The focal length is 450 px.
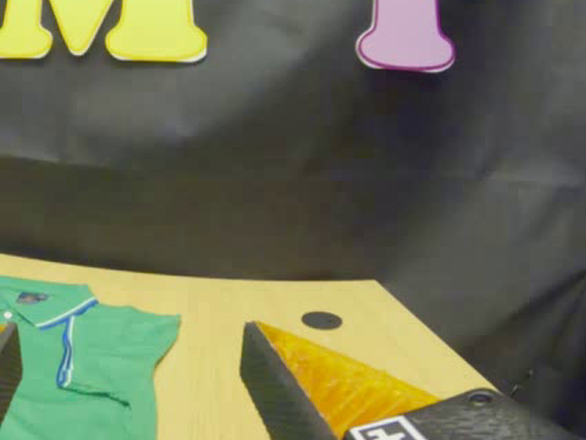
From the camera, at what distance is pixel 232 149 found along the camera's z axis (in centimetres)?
61.9

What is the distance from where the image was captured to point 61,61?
0.544 m

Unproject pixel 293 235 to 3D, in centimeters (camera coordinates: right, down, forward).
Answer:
(0.1, 2.7, 69.0)

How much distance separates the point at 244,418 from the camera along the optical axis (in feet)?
1.234

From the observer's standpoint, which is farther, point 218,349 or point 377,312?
point 377,312

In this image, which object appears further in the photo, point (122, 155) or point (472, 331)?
point (472, 331)

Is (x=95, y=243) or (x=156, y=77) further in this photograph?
(x=95, y=243)

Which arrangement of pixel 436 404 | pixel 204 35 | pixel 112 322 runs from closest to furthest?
pixel 436 404 < pixel 112 322 < pixel 204 35

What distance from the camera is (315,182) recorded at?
2.159ft

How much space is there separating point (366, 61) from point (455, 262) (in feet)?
1.283

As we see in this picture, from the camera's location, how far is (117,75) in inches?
22.20

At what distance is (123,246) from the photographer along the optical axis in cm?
65.3

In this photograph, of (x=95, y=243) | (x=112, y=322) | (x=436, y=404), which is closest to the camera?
(x=436, y=404)

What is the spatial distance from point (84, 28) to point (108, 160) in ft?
0.767

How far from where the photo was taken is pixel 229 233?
2.207 ft

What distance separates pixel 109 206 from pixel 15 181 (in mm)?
159

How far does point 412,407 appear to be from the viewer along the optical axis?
0.104 m

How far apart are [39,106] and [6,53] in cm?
11.9

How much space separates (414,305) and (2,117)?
75.8cm

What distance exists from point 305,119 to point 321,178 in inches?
4.02

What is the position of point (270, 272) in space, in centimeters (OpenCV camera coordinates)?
(-3.2, 9.5, 71.2)

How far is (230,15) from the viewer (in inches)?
22.30

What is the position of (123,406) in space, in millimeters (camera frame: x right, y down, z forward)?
(-133, 199, 349)
